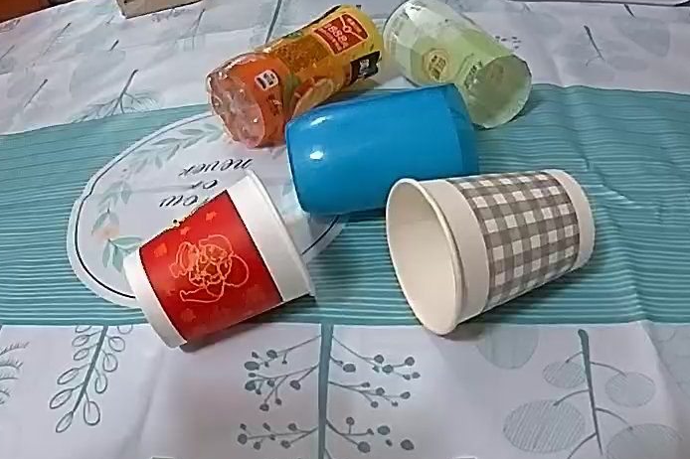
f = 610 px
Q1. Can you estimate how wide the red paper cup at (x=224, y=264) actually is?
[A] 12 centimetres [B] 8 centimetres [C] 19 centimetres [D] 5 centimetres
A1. [B] 8 centimetres

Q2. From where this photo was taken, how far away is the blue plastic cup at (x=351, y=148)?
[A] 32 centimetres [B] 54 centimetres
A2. [A] 32 centimetres

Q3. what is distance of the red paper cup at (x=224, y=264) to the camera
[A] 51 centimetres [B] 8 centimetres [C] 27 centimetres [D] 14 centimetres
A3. [C] 27 centimetres

